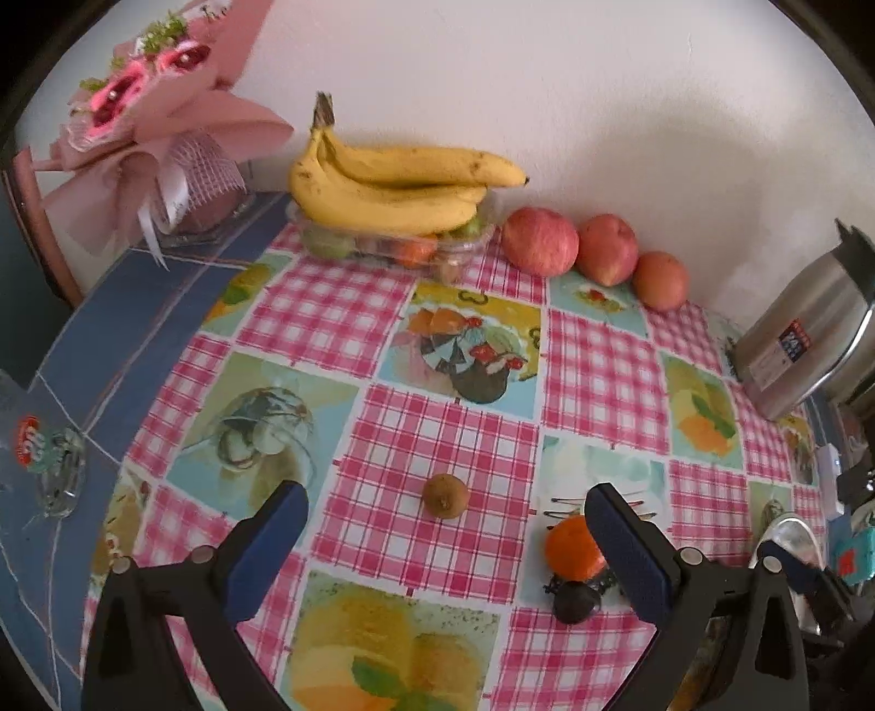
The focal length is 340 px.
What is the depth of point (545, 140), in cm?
26.8
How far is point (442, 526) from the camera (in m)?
0.19
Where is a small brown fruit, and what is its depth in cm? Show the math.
Location: (444, 495)
Edges: (422, 492), (469, 501)
Apparent size = √((469 − 422)² + (501 − 492)²) = 48 px
Physical size ≈ 2.7 cm
Distance = focal length × physical size ÷ apparent size = 340 × 2.7 ÷ 48 = 19.1 cm
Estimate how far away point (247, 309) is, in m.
0.25
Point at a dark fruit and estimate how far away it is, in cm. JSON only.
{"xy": [575, 602], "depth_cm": 15.1}
